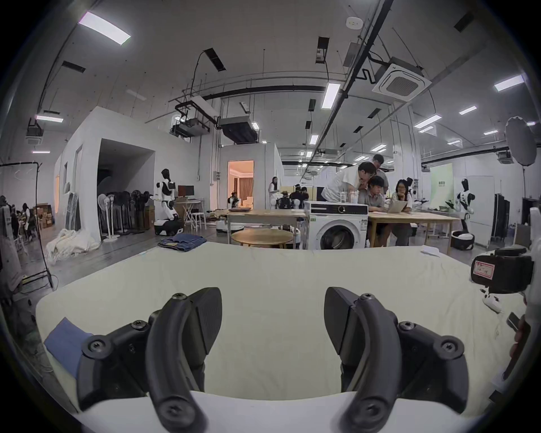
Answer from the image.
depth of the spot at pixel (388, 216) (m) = 1.42
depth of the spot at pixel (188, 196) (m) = 5.02
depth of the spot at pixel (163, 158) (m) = 4.13
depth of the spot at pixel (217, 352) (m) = 0.25
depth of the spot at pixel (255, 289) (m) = 0.53
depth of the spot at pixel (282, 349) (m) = 0.27
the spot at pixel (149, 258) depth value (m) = 0.67
